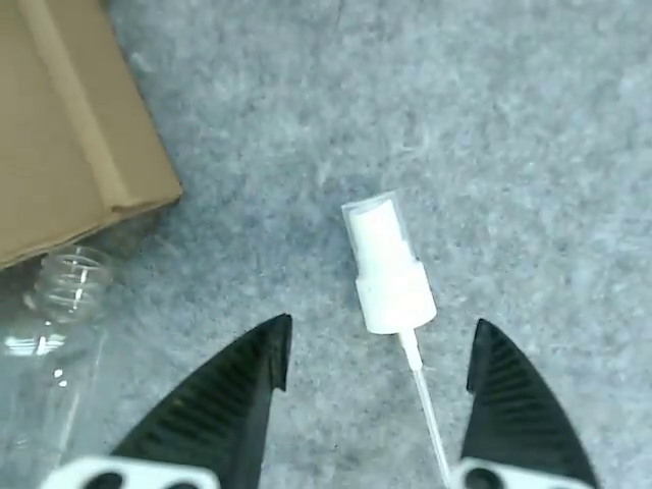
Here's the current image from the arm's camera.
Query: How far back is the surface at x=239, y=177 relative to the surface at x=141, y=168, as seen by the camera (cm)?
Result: approx. 2.6 centimeters
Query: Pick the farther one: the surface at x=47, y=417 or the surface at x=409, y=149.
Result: the surface at x=47, y=417
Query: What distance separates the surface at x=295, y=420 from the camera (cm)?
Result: approx. 16.8 centimeters
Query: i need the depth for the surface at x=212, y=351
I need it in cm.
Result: approx. 16.4 centimeters
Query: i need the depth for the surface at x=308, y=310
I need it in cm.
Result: approx. 16.0 centimeters
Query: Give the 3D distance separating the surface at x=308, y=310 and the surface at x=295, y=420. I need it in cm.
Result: approx. 4.2 centimeters
